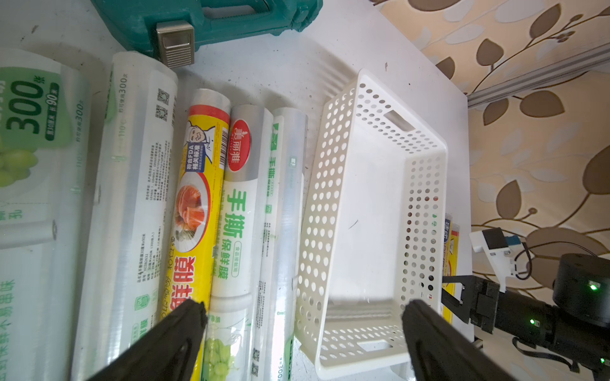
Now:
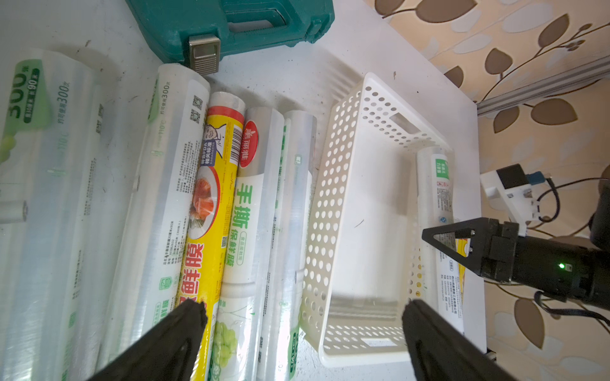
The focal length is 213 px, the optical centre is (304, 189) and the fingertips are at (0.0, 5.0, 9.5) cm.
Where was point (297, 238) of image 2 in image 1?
[292, 245]
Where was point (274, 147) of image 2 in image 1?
[265, 148]
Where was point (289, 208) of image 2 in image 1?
[283, 213]
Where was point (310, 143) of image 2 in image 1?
[304, 143]
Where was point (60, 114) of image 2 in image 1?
out of view
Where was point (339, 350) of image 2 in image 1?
[335, 359]
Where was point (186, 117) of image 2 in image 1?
[150, 115]
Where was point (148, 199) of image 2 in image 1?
[113, 211]
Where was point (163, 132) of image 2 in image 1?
[124, 134]
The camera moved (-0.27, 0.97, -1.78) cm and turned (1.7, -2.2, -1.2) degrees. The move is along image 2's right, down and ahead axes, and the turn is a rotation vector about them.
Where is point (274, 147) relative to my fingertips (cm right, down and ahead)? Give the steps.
Same point in image 1: (265, 148)
Lens distortion: small
Corrected for the turn = (265, 148) rotated by (-1.7, 2.2, 1.2) degrees = (274, 154)
Parallax in y = 154 - 147 = 7 px, too small to triangulate
Depth ≈ 24.9 cm
Right of the camera ≈ -3.4 cm
Down from the camera ≈ -4.6 cm
From the fingertips = (right, down, depth) - fingertips = (-3.4, -4.6, 24.9) - (0.0, 5.0, 9.5) = (-3.4, -9.6, 15.4) cm
Is that point where the fingertips would close? no
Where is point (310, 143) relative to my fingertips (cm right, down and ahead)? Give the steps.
Same point in image 1: (304, 143)
Lens distortion: small
Corrected for the turn = (304, 143) rotated by (-1.7, 2.2, 1.2) degrees = (313, 150)
Parallax in y = 150 - 143 = 7 px, too small to triangulate
Depth ≈ 27.7 cm
Right of the camera ≈ 0.8 cm
Down from the camera ≈ -5.6 cm
From the fingertips = (right, down, depth) - fingertips = (0.8, -5.6, 27.7) - (0.0, 5.0, 9.5) = (0.8, -10.6, 18.2) cm
Is that point where the fingertips would close? no
